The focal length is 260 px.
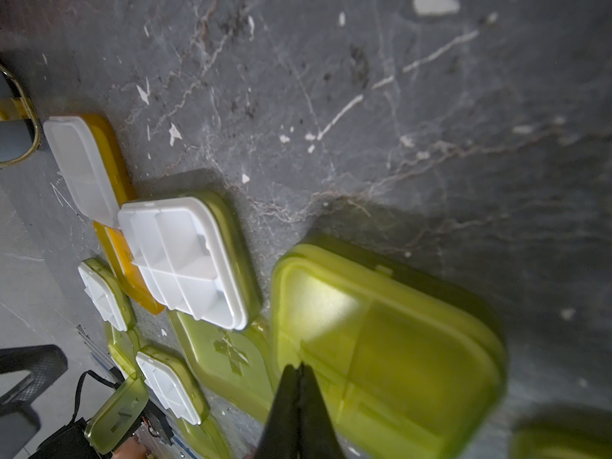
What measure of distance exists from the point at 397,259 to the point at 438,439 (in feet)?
0.16

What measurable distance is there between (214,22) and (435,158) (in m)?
0.09

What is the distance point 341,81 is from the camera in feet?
0.25

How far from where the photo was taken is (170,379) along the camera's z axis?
24.0cm

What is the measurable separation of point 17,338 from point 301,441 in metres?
0.82

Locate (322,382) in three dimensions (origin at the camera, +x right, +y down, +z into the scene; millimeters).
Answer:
(6, 52, 94)

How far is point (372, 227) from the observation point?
3.45 inches

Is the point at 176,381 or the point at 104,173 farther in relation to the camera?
the point at 176,381

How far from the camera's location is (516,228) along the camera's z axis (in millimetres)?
66

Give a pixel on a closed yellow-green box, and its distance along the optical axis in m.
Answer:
[385,337], 0.076 m

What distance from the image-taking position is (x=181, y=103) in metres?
0.12

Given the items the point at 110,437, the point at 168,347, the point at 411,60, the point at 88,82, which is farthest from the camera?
the point at 110,437

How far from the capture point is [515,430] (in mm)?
84

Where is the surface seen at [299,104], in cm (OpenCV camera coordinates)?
(-0.2, -3.9, 8.6)

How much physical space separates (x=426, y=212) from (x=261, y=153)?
63mm

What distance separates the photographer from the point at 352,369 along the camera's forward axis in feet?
0.28

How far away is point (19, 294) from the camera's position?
547 millimetres

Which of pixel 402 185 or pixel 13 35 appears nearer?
pixel 402 185
